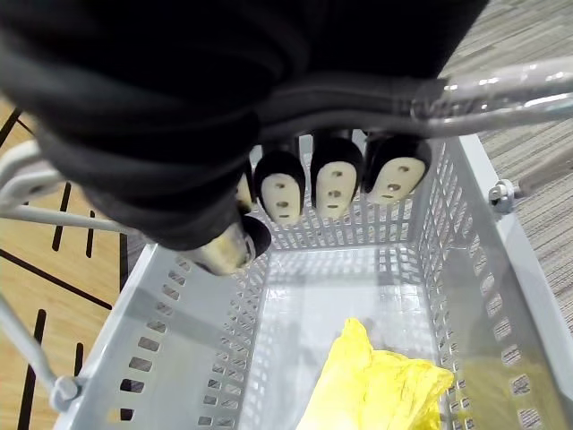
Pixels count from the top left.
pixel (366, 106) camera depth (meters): 0.065
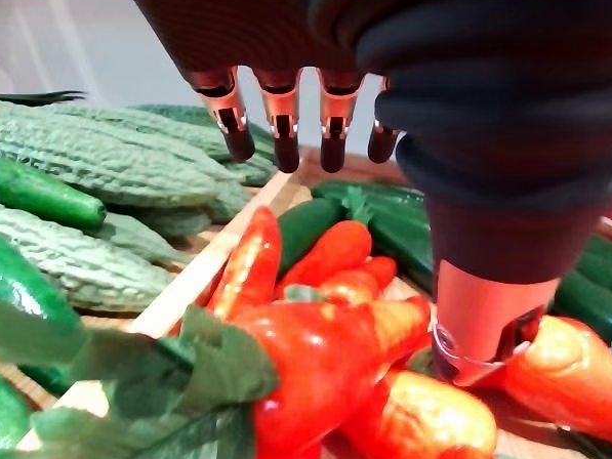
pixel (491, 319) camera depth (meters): 0.076
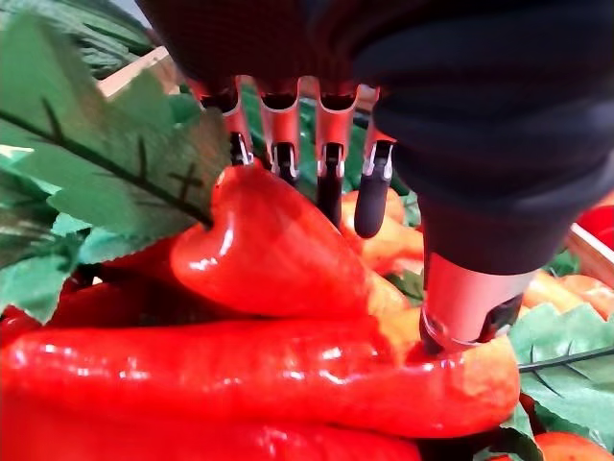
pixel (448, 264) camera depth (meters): 0.071
